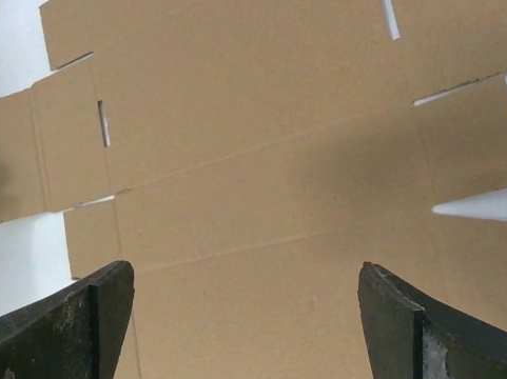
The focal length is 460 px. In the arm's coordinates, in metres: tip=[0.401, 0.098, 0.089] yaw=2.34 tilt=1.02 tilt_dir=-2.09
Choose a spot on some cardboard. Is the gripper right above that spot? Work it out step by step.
Cardboard: pixel (281, 156)
Where the gripper would land: (318, 269)
Offset right in the picture ≈ -0.017 m
Offset up in the picture ≈ 0.056 m
Picture right, in the arm's axes = (cos(yaw), sin(yaw)) = (cos(2.34), sin(2.34)) = (-0.696, 0.718)
Picture up, in the arm's axes = (-sin(yaw), cos(yaw)) = (-0.718, -0.696)
Move = offset right × picture right + offset up × picture up = -0.017 × (-0.696, 0.718) + 0.056 × (-0.718, -0.696) = (-0.028, -0.051) m
New position = tip + move = (0.401, 0.098) + (-0.028, -0.051) = (0.373, 0.047) m
Distance to move = √((-0.028)² + (-0.051)²) = 0.058 m
Lined up (within 0.02 m)? 0.058 ≥ 0.02, so no
